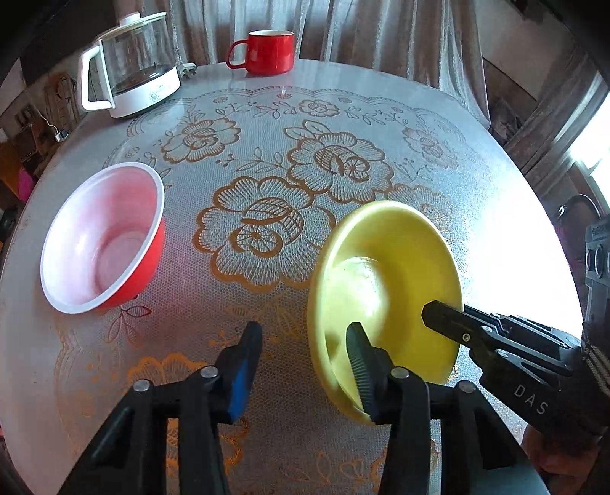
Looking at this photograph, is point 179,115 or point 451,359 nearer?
point 451,359

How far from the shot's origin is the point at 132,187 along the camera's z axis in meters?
0.131

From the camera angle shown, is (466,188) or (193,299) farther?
(466,188)

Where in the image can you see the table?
(526, 244)

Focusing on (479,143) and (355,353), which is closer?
(355,353)

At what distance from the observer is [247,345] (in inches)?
3.68

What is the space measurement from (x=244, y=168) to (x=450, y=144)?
0.319 metres

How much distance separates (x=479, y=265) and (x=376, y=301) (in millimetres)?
143

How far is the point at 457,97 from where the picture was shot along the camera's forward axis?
1013 millimetres

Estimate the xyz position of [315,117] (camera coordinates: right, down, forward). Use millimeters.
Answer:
(15, -187, 254)

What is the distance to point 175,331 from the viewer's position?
0.136 metres

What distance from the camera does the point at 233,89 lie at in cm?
27.8

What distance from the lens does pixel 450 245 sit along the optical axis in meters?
0.194

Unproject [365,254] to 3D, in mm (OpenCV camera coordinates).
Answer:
(39, -7, 141)

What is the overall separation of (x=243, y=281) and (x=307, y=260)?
0.048 metres

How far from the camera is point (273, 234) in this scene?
0.574 ft

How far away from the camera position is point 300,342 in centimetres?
14.4

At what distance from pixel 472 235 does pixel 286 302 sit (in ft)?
0.689
